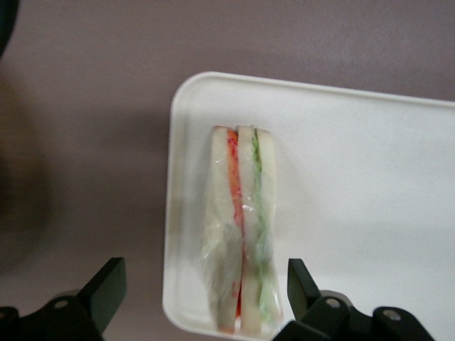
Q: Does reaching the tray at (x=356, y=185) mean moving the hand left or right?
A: right
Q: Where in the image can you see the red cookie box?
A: no red cookie box visible
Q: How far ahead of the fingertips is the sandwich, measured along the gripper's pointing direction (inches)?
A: 1.1
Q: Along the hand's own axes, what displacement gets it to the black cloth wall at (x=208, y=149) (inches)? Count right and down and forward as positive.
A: can't see any black cloth wall
